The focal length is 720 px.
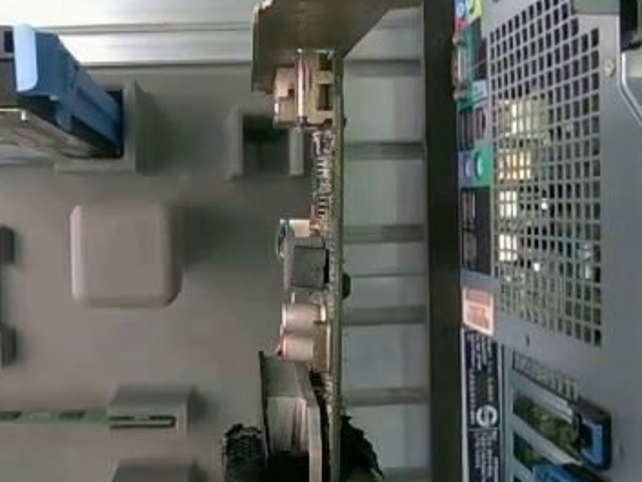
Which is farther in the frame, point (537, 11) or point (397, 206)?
point (397, 206)

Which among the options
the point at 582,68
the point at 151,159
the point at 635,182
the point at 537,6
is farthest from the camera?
the point at 151,159

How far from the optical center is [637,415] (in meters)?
0.194

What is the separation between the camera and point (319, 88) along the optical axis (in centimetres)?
14.5

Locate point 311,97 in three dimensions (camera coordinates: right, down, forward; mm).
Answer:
(-2, -29, 146)

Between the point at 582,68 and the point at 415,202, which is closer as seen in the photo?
the point at 582,68

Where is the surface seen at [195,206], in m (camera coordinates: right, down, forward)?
(-0.059, -0.016, 0.332)

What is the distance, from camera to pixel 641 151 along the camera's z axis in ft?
0.618

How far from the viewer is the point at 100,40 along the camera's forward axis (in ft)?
1.080

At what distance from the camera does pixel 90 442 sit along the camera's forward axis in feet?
1.076

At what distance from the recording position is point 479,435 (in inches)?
13.39

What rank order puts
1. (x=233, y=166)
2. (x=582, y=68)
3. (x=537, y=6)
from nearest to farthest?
(x=582, y=68) → (x=537, y=6) → (x=233, y=166)

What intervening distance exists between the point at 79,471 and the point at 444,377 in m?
0.177

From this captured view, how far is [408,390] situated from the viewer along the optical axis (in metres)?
0.352

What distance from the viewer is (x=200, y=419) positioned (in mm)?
336

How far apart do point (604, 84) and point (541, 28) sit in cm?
5.2

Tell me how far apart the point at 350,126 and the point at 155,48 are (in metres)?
0.099

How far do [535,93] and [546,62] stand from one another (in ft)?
0.040

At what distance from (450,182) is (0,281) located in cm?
21.2

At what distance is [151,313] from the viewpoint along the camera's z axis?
331 mm

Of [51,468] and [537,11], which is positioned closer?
[537,11]

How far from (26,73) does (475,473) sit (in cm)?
27.0

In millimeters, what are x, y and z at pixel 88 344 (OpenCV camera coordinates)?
(-109, 49, 328)
